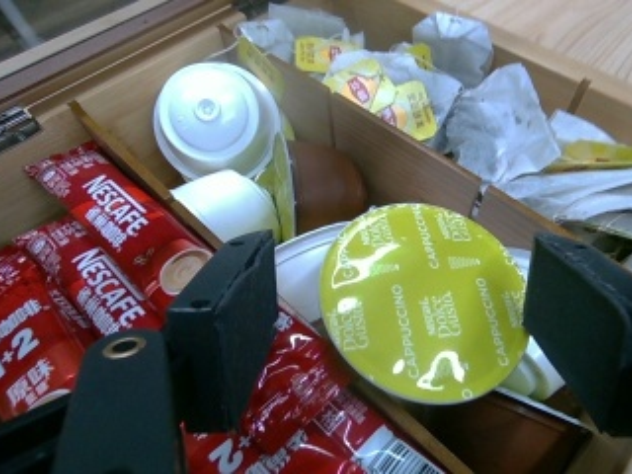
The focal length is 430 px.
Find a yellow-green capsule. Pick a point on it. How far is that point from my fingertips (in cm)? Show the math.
Where the fingertips would meet: at (396, 265), depth ≈ 11.4 cm
Yellow-green capsule: at (423, 301), depth ≈ 10.2 cm
Forward = object depth − fingertip depth = 10.2 − 11.4 = -1.2 cm
Right of the fingertips ≈ 0.6 cm
Down from the fingertips ≈ 0.8 cm
Distance = √(forward² + right² + down²) = √((-1.2)² + 0.6² + 0.8²) = 1.6 cm
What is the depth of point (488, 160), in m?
0.16
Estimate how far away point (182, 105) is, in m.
0.16
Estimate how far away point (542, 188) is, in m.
0.14
